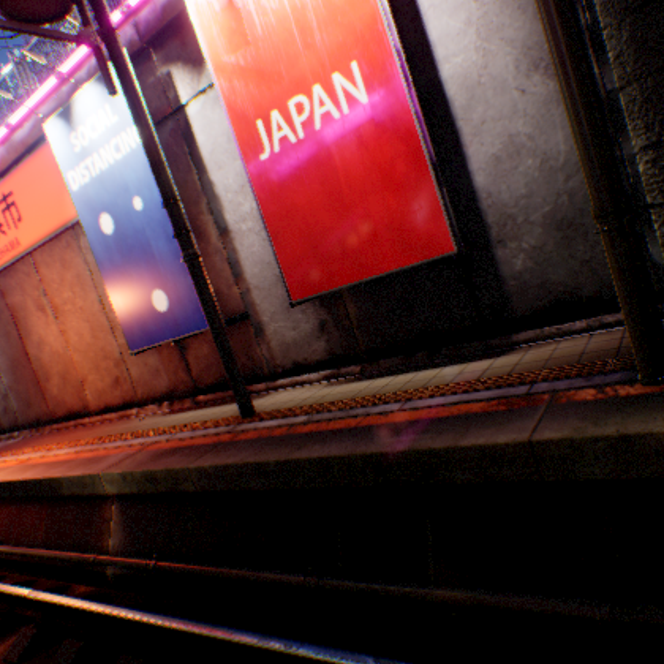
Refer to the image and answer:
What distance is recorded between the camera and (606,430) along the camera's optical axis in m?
3.25

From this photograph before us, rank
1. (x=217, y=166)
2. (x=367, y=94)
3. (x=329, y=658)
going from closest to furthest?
1. (x=329, y=658)
2. (x=367, y=94)
3. (x=217, y=166)

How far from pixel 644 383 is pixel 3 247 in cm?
1362

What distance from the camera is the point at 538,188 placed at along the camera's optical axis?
5552 millimetres

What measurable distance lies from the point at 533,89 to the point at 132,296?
7.32 m

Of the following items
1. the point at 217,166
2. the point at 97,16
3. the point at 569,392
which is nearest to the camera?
the point at 569,392

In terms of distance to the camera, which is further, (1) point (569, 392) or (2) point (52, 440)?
(2) point (52, 440)

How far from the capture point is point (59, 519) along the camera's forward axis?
27.2 feet

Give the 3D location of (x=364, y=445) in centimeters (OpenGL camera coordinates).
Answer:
(32, -102, -463)

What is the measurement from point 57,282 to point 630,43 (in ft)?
39.6

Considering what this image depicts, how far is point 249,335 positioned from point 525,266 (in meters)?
4.90

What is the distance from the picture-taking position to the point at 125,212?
8793 mm

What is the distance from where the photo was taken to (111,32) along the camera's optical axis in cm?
669

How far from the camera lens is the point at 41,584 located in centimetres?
749

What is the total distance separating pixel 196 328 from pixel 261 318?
1.06 m

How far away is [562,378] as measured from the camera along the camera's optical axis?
4.44 m

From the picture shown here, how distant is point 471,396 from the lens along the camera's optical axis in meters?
4.85

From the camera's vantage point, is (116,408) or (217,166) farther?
(116,408)

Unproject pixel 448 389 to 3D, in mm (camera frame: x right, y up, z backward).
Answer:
(1247, -600, -5280)

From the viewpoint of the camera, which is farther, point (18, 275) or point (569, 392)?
point (18, 275)

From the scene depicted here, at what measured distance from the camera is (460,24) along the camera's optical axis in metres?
5.54

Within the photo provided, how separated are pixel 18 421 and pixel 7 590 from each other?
9794 mm

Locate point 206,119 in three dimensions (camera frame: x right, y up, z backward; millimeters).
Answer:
(-1947, 3373, -8072)
